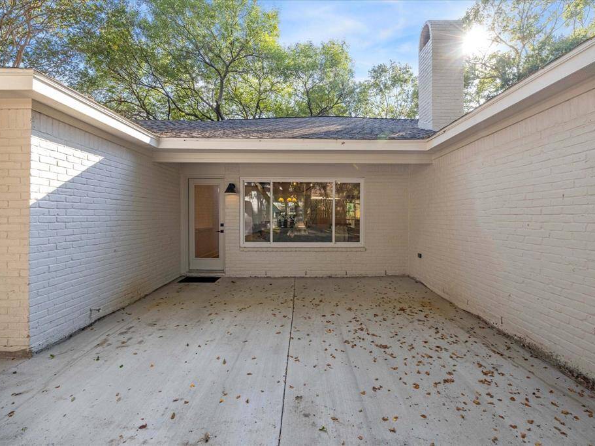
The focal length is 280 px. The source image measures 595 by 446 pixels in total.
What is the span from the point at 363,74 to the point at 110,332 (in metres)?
19.1

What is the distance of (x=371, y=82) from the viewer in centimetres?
1791

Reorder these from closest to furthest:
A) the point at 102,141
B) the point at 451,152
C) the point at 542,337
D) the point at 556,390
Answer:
the point at 556,390
the point at 542,337
the point at 102,141
the point at 451,152

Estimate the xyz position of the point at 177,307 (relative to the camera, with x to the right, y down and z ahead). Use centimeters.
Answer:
(-196, 139, 460)

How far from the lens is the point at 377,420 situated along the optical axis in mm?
2090

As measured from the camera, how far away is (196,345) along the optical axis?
10.9 ft

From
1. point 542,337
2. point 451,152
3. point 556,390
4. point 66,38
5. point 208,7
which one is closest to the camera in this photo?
point 556,390

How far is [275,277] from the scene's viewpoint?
6521mm

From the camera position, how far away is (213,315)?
4.27 m

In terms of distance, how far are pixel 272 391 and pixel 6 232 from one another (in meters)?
3.21

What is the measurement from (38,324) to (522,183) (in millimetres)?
5748

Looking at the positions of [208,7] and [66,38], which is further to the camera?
[208,7]

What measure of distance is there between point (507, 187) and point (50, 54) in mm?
16199

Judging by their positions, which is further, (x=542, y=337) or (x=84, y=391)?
(x=542, y=337)

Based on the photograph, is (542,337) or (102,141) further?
(102,141)

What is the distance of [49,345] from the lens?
3255 millimetres

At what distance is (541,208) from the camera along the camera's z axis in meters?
3.00

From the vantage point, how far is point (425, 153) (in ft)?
17.5

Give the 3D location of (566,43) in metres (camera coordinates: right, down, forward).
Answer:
(11.33, -7.55, 11.46)

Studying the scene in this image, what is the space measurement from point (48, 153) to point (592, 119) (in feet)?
18.3

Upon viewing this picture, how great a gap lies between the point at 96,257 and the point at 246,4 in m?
16.6

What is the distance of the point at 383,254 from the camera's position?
6.59 meters

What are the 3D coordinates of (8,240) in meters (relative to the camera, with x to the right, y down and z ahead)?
(-3.05, 0.19, 3.02)
